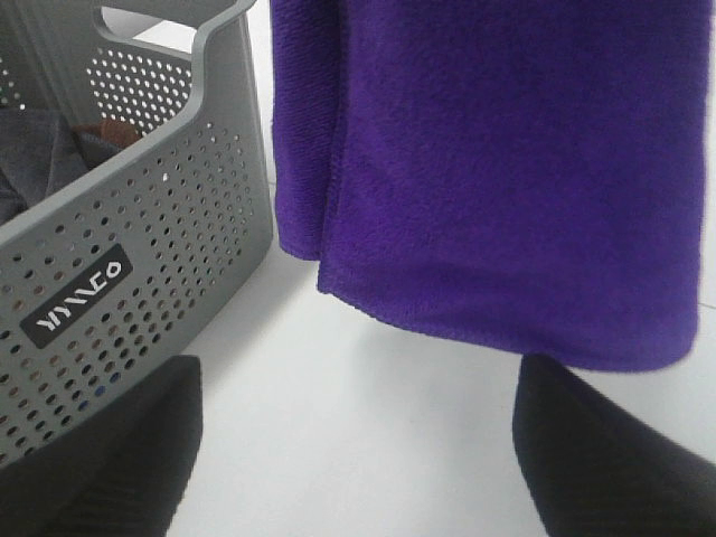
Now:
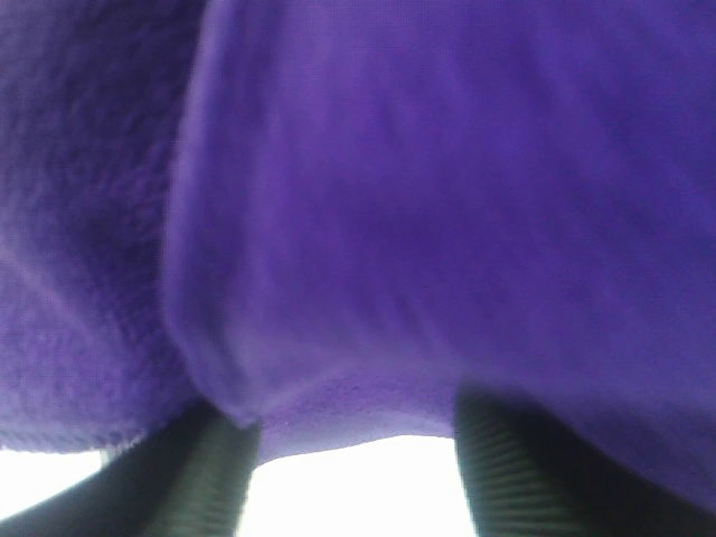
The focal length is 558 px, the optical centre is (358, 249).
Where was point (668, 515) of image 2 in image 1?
on the gripper
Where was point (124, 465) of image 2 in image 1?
on the gripper
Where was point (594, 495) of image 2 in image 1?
on the gripper
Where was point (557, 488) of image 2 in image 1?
on the gripper
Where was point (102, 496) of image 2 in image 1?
on the gripper
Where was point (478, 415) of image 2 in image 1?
on the gripper
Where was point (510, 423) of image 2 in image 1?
on the gripper
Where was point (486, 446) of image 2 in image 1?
on the gripper
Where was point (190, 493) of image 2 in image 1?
on the gripper
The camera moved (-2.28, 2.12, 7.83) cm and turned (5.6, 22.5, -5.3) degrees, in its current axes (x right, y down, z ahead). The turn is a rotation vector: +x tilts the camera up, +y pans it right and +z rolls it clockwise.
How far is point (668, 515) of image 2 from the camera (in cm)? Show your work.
In image 1: it moves with the camera, so can't triangulate
Depth ≈ 6.4 cm
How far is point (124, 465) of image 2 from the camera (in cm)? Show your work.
In image 1: it moves with the camera, so can't triangulate
Depth ≈ 7.6 cm
